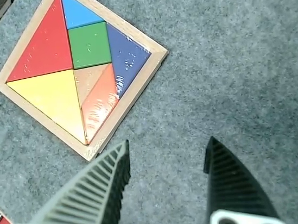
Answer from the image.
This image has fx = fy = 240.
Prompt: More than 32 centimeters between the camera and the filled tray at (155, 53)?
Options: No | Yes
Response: No

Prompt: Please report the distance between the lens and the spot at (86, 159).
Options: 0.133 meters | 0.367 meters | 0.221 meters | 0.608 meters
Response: 0.221 meters

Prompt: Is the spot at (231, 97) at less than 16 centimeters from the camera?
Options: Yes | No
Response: No

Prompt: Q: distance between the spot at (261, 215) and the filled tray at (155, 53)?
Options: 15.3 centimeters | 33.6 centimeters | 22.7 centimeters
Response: 15.3 centimeters

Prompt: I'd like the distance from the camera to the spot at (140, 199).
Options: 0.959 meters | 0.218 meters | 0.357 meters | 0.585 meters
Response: 0.218 meters

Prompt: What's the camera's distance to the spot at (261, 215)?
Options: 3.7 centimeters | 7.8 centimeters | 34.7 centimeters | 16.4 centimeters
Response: 7.8 centimeters

